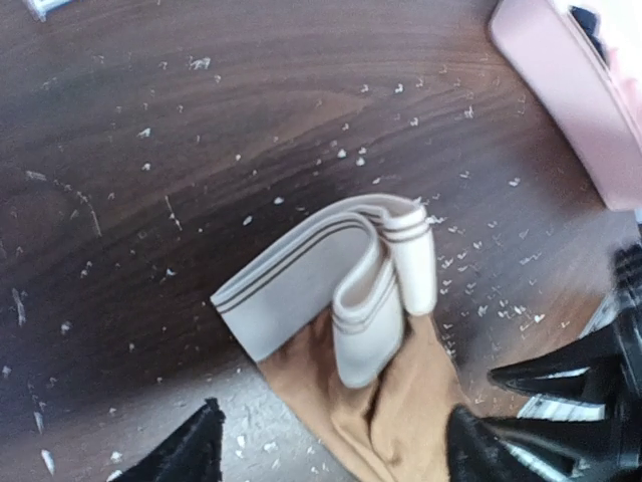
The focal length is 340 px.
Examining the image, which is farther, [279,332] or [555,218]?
[555,218]

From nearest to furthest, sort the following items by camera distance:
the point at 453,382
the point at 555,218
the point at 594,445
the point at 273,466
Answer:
the point at 594,445 < the point at 273,466 < the point at 453,382 < the point at 555,218

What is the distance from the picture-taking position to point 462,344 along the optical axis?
21.0 cm

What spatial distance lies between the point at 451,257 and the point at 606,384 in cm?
12.8

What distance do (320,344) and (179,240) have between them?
0.275ft

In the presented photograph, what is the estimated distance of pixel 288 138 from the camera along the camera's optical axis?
6.82 inches

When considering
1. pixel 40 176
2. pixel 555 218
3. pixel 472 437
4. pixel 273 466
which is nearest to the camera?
pixel 472 437

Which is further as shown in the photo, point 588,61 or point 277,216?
point 588,61

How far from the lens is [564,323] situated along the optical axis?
0.269m

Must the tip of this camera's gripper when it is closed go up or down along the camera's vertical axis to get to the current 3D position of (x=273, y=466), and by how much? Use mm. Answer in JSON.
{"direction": "down", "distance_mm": 63}

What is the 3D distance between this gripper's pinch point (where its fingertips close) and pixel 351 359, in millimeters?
22

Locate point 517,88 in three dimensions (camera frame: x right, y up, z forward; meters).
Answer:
(0.183, 0.158, 0.270)

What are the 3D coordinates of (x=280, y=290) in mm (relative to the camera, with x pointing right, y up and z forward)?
(-24, -19, 160)

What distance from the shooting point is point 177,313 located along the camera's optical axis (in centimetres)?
14.4

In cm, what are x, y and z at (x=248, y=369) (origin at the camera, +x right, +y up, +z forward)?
(-4.0, -5.8, 15.5)

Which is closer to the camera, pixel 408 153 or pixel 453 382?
pixel 453 382

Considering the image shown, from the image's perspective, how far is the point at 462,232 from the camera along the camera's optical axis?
218 millimetres

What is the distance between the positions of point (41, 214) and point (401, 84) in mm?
228

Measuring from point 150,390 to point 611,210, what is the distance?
52.6cm

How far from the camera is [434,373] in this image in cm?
17.1

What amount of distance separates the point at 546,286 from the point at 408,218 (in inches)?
9.03

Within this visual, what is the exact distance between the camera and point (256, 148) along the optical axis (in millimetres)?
166

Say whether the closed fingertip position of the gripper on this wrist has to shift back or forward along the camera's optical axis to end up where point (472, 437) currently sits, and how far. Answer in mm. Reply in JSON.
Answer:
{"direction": "back", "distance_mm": 21}

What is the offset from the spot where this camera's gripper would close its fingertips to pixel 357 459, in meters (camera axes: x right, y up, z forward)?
(0.013, -0.056, 0.059)

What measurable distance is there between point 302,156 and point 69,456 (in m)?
0.202

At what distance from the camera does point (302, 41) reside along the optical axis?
0.182 meters

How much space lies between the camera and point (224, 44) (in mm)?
162
